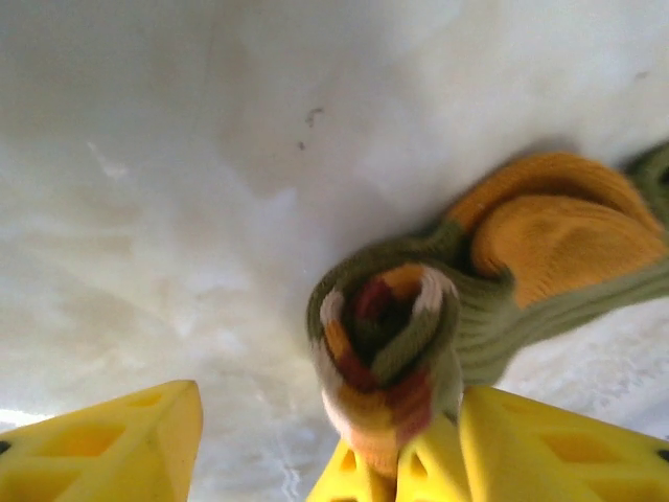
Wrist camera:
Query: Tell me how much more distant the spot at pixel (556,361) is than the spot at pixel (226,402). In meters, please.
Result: 0.105
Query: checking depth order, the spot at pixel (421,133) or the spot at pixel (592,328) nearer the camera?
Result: spot at pixel (421,133)
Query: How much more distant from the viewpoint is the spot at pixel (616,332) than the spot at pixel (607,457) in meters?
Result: 0.170
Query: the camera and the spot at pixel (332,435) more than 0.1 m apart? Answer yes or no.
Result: yes
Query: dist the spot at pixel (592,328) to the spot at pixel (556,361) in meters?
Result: 0.031
